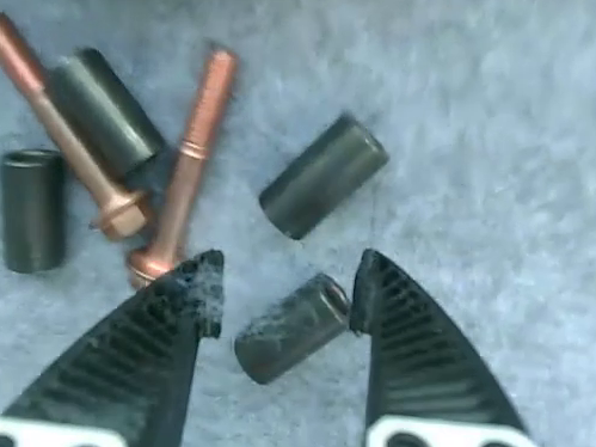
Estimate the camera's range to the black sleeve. Around 15.3 cm.
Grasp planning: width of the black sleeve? Around 1.7 cm.
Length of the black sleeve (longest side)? Around 3.7 cm.
